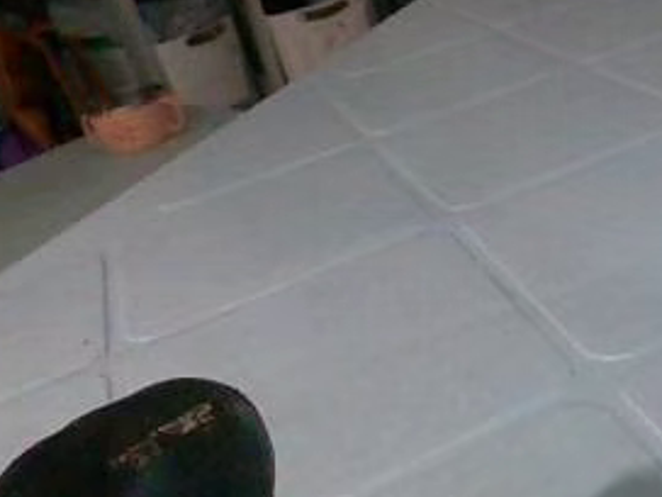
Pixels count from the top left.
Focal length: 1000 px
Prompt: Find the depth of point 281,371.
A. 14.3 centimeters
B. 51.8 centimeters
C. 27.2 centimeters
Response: C

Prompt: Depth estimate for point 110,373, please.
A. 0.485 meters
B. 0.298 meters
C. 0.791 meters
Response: B

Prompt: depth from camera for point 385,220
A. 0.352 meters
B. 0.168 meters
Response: A

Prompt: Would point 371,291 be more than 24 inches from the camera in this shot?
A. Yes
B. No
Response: B

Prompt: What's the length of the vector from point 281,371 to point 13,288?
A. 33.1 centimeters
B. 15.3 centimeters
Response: B

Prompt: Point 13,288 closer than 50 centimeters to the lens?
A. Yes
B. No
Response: A

